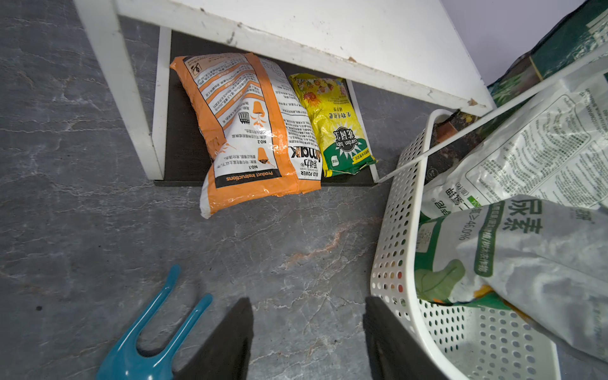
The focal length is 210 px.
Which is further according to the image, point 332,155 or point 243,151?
point 332,155

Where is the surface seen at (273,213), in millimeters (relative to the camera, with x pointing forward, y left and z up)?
(256, 39, -29)

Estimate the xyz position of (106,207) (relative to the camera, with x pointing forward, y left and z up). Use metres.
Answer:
(0.190, 0.179, -0.017)

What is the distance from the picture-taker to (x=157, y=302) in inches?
7.04

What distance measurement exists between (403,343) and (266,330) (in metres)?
0.181

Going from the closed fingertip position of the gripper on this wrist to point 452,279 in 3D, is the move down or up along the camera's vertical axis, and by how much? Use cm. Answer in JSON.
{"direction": "down", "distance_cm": 2.4}

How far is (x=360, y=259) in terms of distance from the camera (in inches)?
11.23

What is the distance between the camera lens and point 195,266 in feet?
0.670

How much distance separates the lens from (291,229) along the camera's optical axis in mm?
258

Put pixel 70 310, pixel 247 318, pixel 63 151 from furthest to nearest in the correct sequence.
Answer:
pixel 63 151 > pixel 70 310 > pixel 247 318

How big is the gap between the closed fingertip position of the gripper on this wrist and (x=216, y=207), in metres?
0.105

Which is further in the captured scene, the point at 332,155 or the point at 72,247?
the point at 332,155

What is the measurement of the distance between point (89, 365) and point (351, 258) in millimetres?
253

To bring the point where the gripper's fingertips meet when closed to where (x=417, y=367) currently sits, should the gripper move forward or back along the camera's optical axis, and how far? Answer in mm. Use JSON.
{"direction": "back", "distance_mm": 36}

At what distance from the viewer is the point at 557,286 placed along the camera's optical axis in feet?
0.447

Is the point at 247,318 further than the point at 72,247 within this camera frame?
No

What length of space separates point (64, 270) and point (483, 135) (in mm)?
464

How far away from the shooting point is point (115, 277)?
0.177 metres

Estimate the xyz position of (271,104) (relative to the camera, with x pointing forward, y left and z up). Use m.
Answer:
(0.212, 0.035, 0.078)

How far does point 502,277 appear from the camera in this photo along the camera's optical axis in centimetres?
15.9

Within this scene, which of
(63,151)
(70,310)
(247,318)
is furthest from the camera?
(63,151)

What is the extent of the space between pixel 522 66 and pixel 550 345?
0.318 meters

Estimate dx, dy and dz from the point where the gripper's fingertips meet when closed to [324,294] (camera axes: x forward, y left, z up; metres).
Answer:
(0.153, -0.021, -0.066)

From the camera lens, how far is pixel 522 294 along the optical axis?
5.78 inches

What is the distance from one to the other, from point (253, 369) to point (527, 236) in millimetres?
249

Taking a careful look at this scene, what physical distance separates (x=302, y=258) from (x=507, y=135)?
0.274 metres

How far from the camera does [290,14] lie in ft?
0.375
